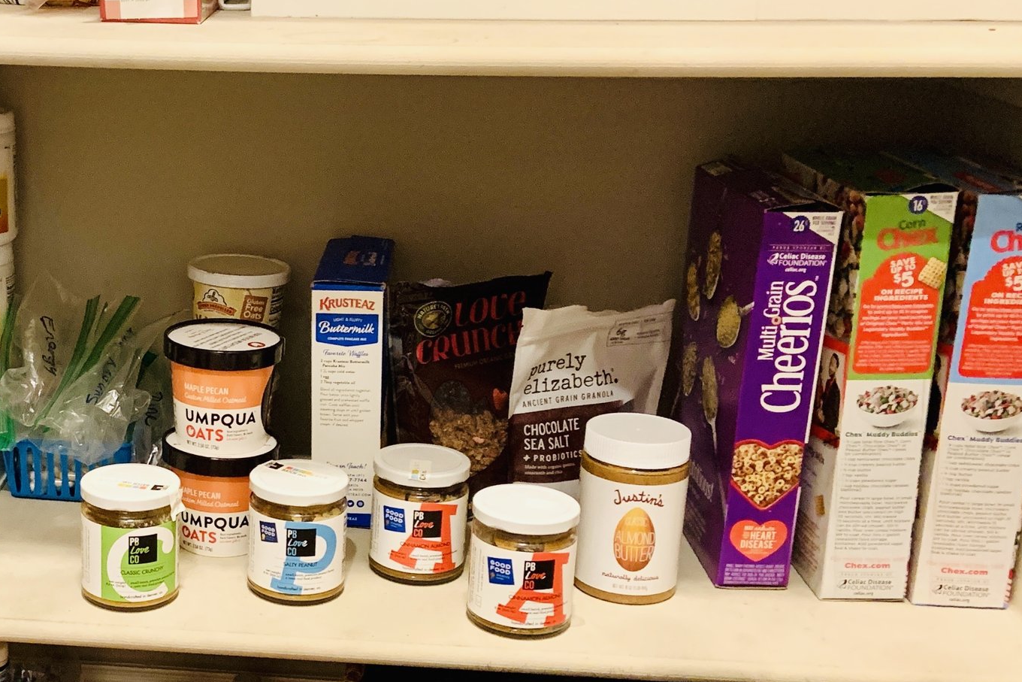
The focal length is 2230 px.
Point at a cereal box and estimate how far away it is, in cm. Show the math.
Pixel: (988, 378)
Endpoints: (962, 604), (1011, 175)
Apparent span = sqrt((1011 - 962)**2 + (604 - 175)**2) = 432 px
Actual span ~ 31.9 cm
Distance from the camera = focal length * actual span / apparent span = 2230 * 31.9 / 432 = 164.7 cm
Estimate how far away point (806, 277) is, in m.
1.65
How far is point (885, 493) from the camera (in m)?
1.70
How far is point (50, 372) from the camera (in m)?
1.96
